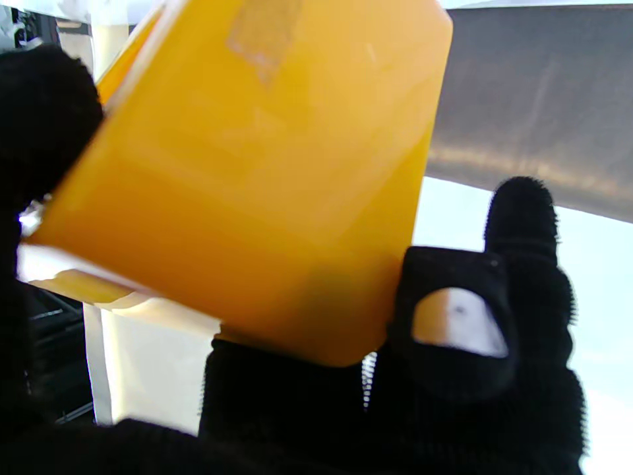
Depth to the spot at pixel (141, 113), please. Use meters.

0.072m

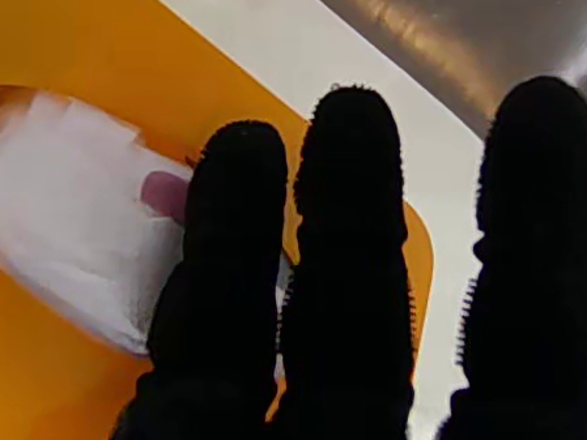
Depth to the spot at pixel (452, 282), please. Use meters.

0.523m

